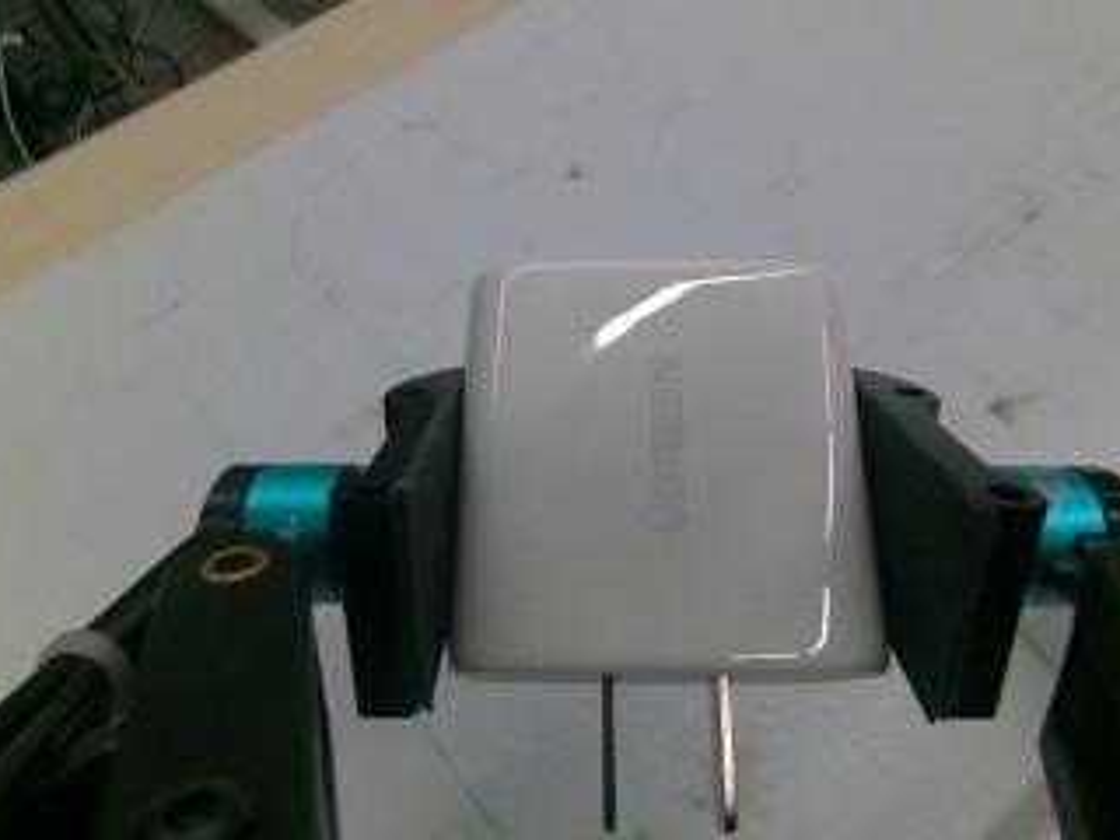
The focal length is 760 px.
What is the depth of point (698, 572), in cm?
9.0
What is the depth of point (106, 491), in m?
0.217
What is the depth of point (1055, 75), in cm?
27.4
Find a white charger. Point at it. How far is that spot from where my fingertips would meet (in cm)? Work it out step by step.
Where the fingertips would meet: at (649, 470), depth: about 11.4 cm
White charger: at (663, 561), depth: about 9.0 cm
Forward = object depth - fingertip depth = 9.0 - 11.4 = -2.4 cm
Right of the fingertips: about 0.0 cm
Down from the fingertips: about 0.9 cm
Total distance = sqrt(forward^2 + right^2 + down^2) = sqrt((-2.4)^2 + 0.0^2 + 0.9^2) = 2.6 cm
